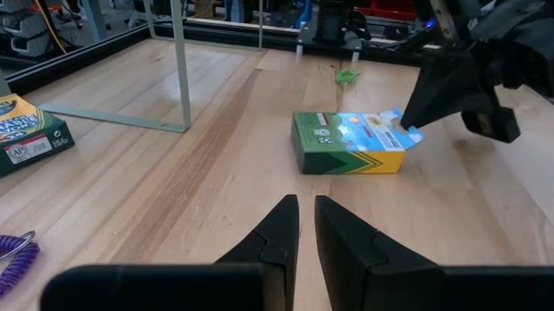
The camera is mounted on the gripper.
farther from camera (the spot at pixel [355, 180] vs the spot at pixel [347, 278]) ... The spot at pixel [355, 180].
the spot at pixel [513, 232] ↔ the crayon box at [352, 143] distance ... 15 centimetres.
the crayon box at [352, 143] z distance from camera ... 26 centimetres.
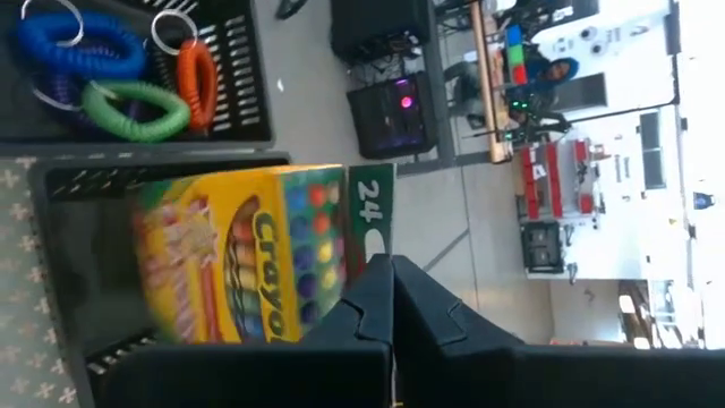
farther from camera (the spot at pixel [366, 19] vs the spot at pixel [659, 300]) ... The spot at pixel [659, 300].
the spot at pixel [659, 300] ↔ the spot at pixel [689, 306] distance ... 25 centimetres.
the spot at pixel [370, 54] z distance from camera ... 238 centimetres.
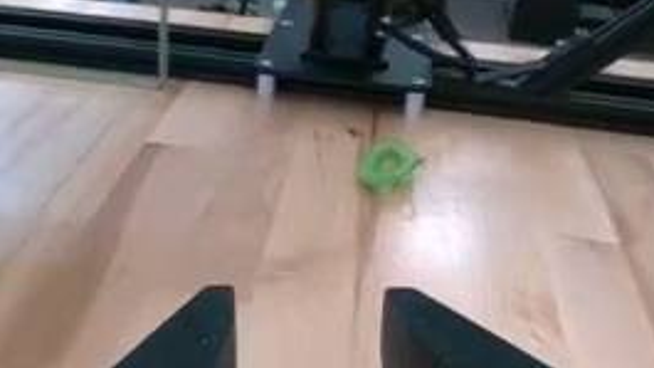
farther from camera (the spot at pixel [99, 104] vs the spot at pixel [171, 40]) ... The spot at pixel [171, 40].
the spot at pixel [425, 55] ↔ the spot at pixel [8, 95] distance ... 31 centimetres.
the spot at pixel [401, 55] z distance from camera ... 61 centimetres.
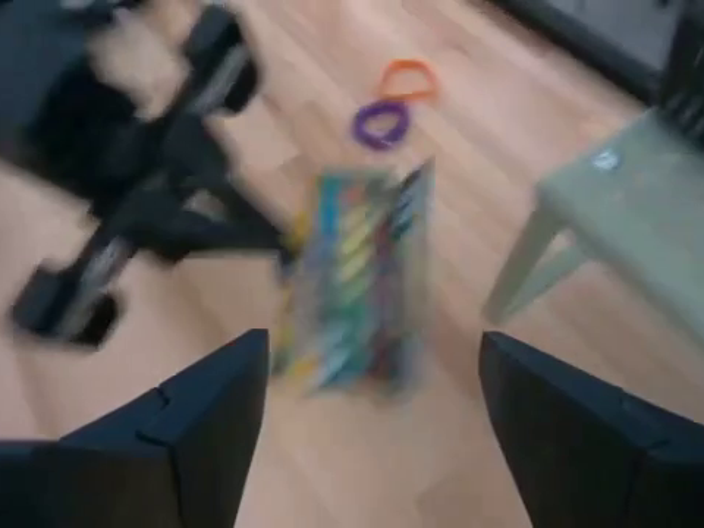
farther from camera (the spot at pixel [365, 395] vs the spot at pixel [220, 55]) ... The spot at pixel [365, 395].
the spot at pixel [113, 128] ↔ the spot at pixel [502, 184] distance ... 28 centimetres.
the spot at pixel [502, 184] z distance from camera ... 38 centimetres.
